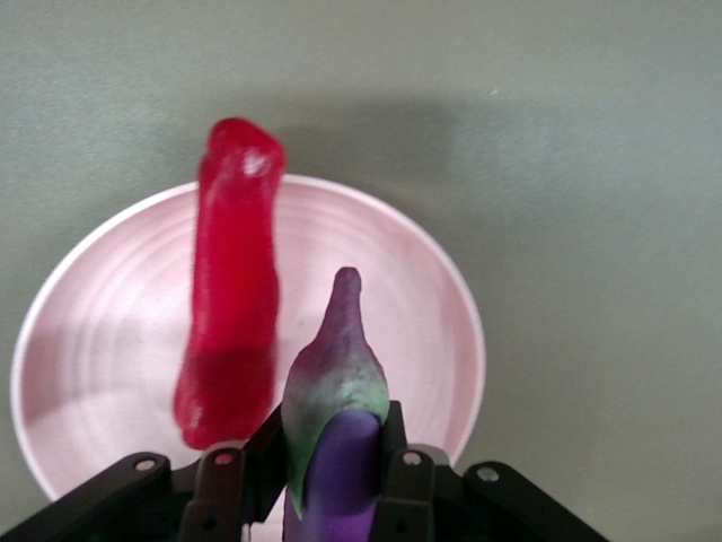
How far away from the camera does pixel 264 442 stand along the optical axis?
12.7 cm

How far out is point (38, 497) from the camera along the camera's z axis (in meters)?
0.211

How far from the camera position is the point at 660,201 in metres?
0.236

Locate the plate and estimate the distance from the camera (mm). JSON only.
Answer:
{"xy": [395, 260], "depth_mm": 198}

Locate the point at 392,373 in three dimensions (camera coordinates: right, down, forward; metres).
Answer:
(0.014, 0.049, 0.221)

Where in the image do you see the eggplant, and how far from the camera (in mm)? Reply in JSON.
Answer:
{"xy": [339, 384], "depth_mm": 126}

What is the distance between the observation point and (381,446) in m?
0.131

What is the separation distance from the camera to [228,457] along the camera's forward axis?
11.4 centimetres

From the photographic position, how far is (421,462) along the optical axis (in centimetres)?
11.6

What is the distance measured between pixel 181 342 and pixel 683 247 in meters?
0.274

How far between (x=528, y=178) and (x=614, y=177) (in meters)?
0.050

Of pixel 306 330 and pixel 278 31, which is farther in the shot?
pixel 306 330

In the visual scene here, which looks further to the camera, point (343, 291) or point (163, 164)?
point (163, 164)

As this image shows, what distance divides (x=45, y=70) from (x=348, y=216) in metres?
0.127

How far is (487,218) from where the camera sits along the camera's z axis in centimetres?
21.8

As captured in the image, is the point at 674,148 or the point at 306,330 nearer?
the point at 306,330

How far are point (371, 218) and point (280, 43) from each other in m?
0.081

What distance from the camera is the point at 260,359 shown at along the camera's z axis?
0.562ft

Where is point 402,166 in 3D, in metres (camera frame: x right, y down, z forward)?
(0.017, -0.050, 0.202)
